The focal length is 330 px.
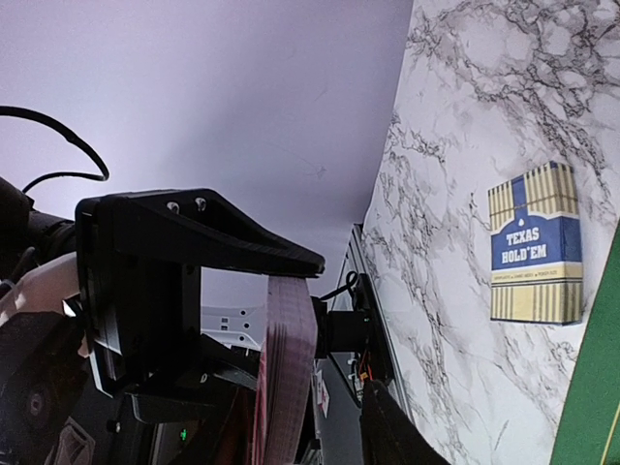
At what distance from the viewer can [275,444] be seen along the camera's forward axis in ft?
0.292

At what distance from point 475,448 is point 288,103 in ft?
1.630

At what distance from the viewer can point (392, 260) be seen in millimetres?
429

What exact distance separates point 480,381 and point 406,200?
0.239 m

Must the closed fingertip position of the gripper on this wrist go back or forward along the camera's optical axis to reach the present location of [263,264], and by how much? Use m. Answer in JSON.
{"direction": "forward", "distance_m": 0.025}

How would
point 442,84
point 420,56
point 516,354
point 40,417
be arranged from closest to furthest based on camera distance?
point 40,417, point 516,354, point 442,84, point 420,56

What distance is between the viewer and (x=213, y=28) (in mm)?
415

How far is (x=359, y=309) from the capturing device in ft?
1.646

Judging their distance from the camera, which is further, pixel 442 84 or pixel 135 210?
pixel 442 84

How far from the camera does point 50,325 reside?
0.280 ft

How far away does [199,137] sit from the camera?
1.714ft

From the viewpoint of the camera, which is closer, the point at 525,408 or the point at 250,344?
the point at 525,408

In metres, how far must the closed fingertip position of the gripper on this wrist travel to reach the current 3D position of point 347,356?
0.497

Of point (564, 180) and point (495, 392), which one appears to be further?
point (495, 392)

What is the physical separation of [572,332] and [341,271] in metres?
0.566

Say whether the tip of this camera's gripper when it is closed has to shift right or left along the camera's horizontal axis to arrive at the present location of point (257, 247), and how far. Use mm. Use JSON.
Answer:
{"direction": "left", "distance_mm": 18}

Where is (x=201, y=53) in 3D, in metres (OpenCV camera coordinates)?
(-0.151, -0.264, 0.437)

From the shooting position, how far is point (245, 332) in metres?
0.417

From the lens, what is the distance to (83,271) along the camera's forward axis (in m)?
0.122

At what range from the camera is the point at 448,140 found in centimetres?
30.2

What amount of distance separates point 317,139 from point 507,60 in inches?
13.98

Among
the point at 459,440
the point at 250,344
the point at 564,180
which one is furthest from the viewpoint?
the point at 250,344

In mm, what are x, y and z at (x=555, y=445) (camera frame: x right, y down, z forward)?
(146, 124, 125)

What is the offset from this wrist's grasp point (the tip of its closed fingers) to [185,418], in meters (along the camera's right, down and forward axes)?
(-0.055, 0.035, 0.037)

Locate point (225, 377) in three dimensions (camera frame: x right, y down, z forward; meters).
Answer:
(-0.042, 0.080, 0.167)

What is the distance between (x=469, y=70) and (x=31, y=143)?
72.8cm

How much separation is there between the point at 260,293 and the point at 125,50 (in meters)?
0.554
